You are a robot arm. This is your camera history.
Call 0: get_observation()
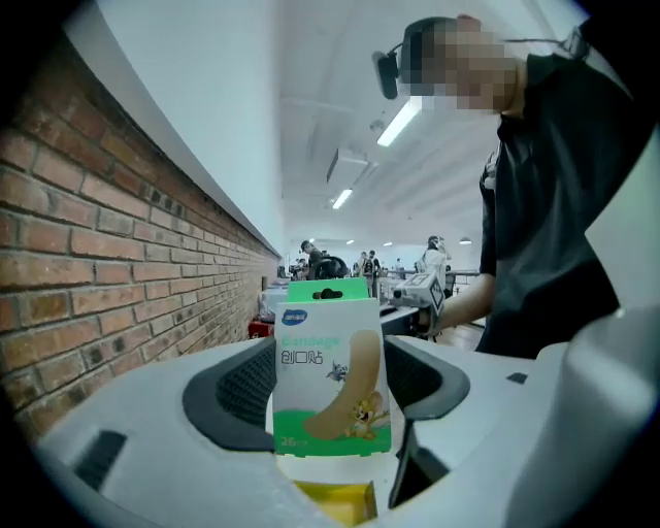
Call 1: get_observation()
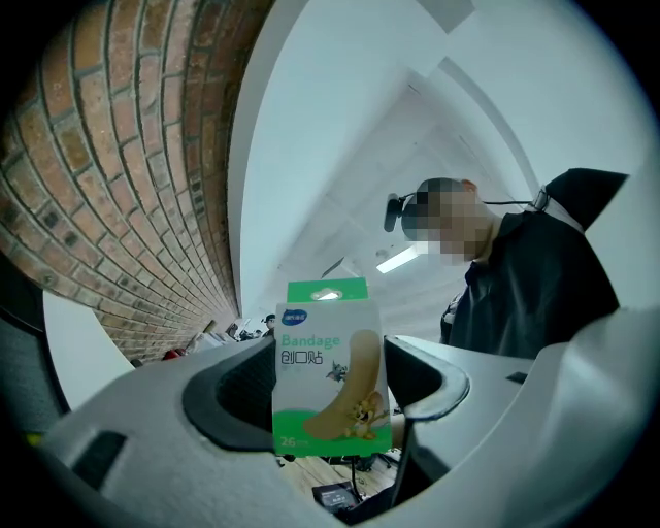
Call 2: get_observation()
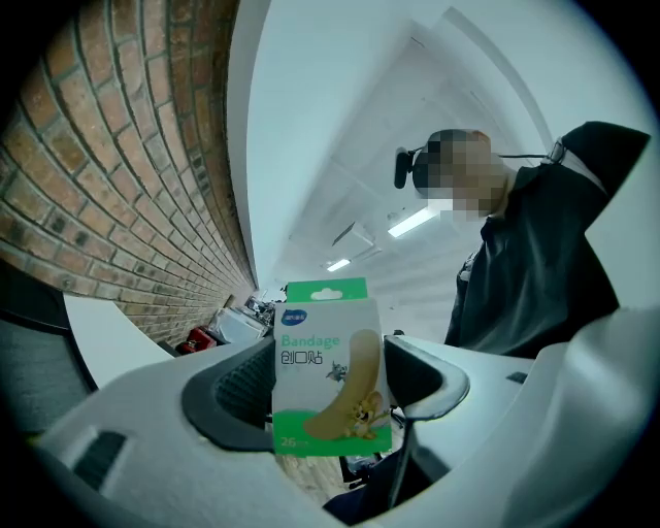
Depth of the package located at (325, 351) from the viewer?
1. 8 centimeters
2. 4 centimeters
1.
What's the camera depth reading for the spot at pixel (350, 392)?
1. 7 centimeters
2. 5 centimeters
1.
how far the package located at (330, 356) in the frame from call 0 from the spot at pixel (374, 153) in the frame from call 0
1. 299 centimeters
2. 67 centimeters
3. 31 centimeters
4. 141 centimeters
1.
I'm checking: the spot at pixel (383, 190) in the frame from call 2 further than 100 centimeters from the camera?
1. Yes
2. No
1.
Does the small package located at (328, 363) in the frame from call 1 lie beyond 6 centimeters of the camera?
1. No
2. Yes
2.
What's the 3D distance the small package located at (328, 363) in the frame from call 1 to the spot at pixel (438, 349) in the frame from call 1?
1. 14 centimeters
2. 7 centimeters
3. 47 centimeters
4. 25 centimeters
2.
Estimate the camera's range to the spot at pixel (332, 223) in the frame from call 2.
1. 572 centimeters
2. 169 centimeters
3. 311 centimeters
3.
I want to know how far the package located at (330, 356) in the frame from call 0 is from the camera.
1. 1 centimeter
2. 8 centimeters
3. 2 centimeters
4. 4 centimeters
2.
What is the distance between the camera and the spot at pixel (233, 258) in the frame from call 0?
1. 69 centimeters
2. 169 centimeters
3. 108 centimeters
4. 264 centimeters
3.
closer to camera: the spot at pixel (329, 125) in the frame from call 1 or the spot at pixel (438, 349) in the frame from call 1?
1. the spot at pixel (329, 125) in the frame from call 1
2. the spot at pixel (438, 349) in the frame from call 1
2.
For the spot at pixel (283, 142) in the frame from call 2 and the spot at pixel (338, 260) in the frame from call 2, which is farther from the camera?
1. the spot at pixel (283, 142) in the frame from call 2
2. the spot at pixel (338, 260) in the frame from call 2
2.
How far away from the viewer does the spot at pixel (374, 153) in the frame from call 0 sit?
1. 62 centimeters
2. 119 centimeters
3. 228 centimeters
3.
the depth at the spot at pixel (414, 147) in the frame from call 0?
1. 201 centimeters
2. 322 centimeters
1.
